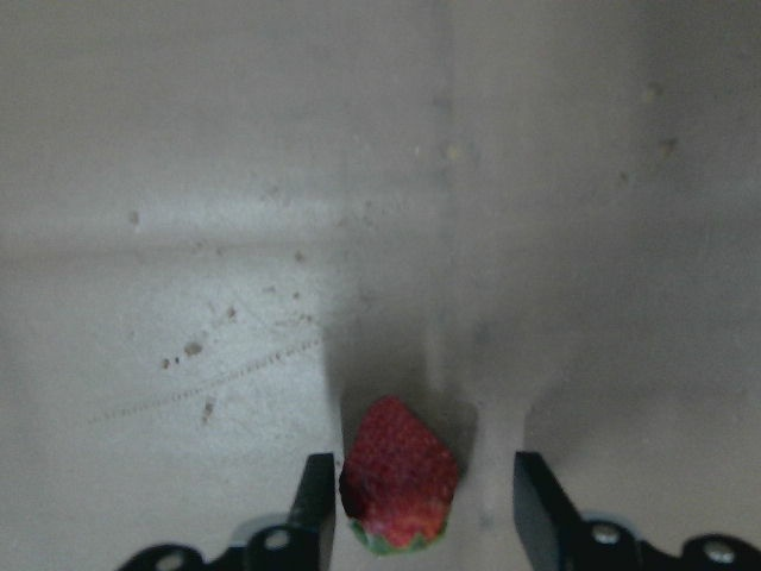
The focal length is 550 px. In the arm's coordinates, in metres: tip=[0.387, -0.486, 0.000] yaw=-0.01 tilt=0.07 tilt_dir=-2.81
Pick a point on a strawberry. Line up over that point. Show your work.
Strawberry: at (397, 481)
Where the gripper would land: (424, 486)
Offset right in the image ≈ -0.006 m
Offset up in the image ≈ 0.013 m
Image right, in the arm's axes = (cos(yaw), sin(yaw)) = (cos(-0.01), sin(-0.01)) = (1.000, -0.010)
Image up, in the arm's axes = (-sin(yaw), cos(yaw)) = (0.010, 1.000)
Move = offset right × image right + offset up × image up = -0.006 × (1.000, -0.010) + 0.013 × (0.010, 1.000) = (-0.006, 0.013) m
Goal = tip + move = (0.387, -0.486) + (-0.006, 0.013) = (0.381, -0.473) m
Distance to move = √((-0.006)² + 0.013²) = 0.014 m
Lined up before moving (within 0.02 m)? 0.014 < 0.02, so yes
